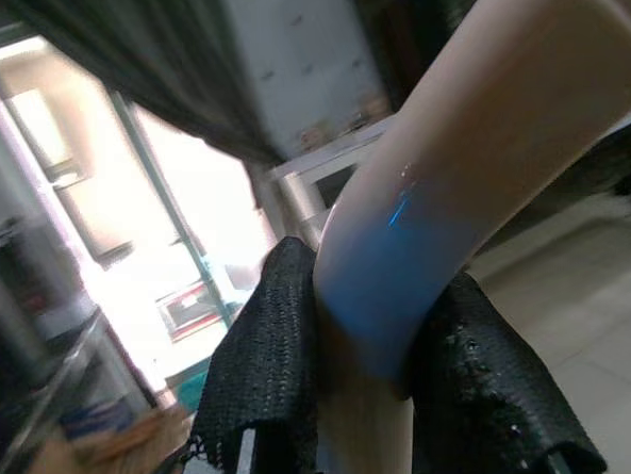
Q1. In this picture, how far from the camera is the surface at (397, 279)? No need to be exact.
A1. 6 centimeters

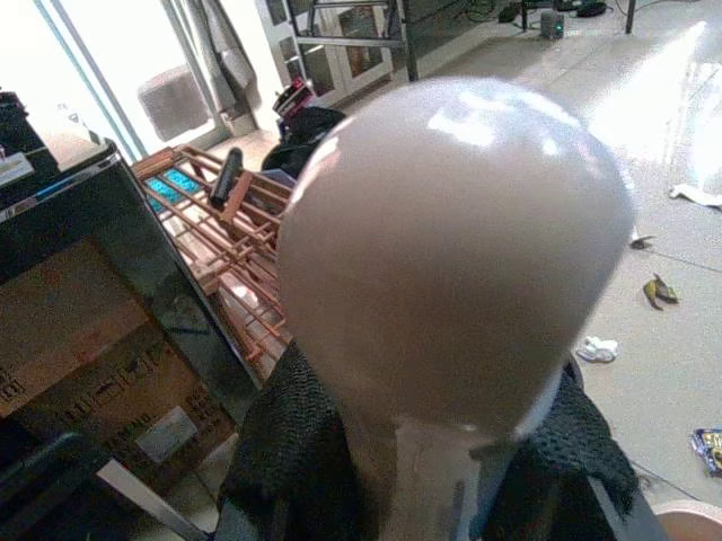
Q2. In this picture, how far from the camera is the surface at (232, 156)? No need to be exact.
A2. 89 centimeters

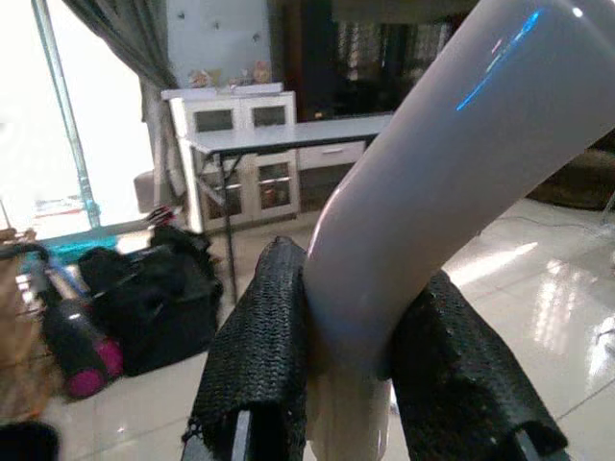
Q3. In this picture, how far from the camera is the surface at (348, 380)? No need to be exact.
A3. 8 centimeters

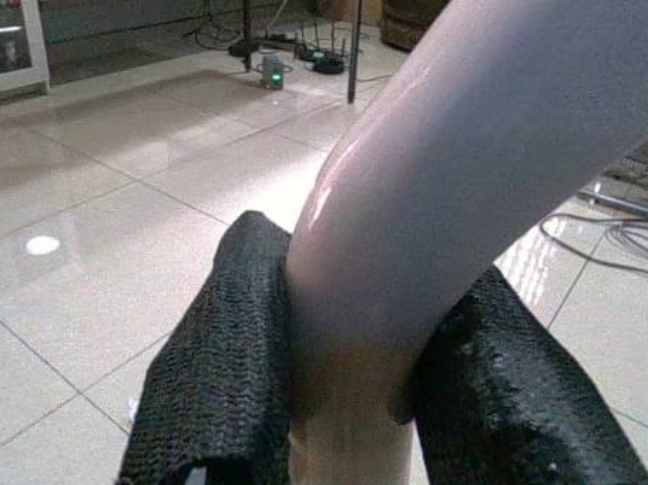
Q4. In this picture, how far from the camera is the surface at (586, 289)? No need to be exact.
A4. 121 centimeters

